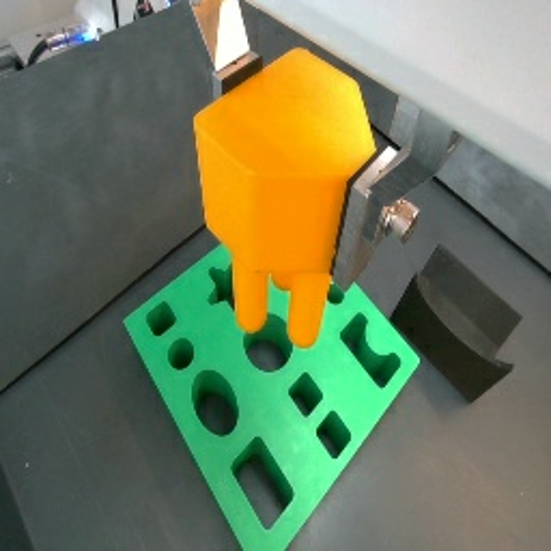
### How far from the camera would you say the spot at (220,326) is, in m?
0.360 m

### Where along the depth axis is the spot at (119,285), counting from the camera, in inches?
16.5 in

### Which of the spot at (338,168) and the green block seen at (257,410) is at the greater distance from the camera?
the green block seen at (257,410)

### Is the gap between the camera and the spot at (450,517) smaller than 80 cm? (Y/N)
Y

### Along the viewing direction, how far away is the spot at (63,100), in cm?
36.0 cm

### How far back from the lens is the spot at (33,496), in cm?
32.0 cm

